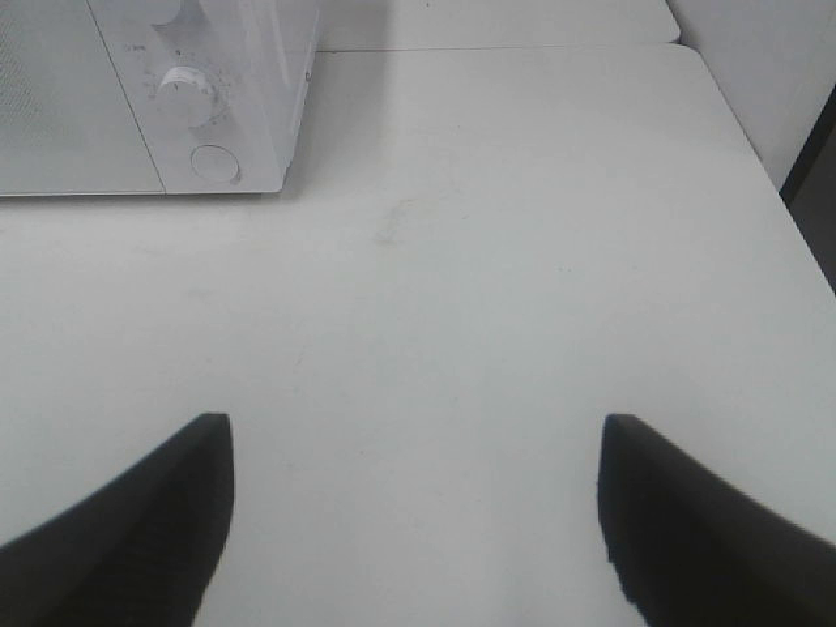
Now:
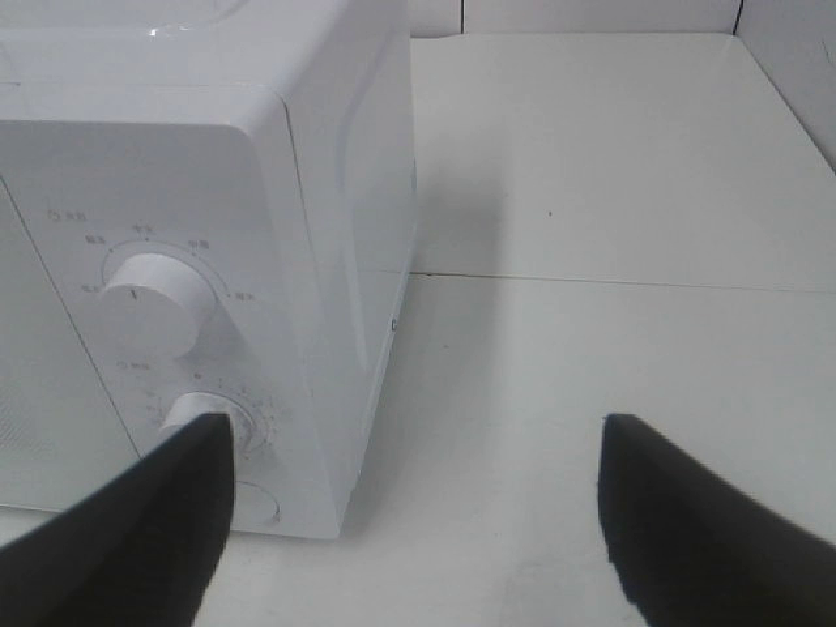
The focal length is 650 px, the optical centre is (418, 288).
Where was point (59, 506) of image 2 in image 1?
[83, 188]
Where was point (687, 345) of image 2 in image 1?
[522, 82]
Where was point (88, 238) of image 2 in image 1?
out of view
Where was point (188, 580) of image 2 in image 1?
on the gripper
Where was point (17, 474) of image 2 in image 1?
[51, 161]
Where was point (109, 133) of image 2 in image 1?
out of view
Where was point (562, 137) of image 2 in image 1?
out of view
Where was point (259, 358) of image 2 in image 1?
[217, 33]
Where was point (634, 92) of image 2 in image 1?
out of view
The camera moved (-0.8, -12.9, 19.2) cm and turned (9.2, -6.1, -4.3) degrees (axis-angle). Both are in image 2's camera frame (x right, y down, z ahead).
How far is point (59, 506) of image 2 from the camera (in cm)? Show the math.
Match in image 1: (83, 188)
Lens distortion: small
With the camera's turn undone = (83, 188) rotated by (-9.2, 6.1, 4.3) degrees = (174, 275)
Parallax in y = 275 - 506 = -231 px
Pixels from centre = 275 - 288 = -13 px
Depth = (focal length * move down - pixels from centre * move ahead) / parallax = (650 * (-12.9) - (-13) * 19.2) / (-231) = (-8385 - (-249.6)) / (-231) = -8135.4 / (-231) = 35.2 cm
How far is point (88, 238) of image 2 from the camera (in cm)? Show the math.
Match in image 1: out of view, so can't triangulate
Estimated depth: about 23.5 cm
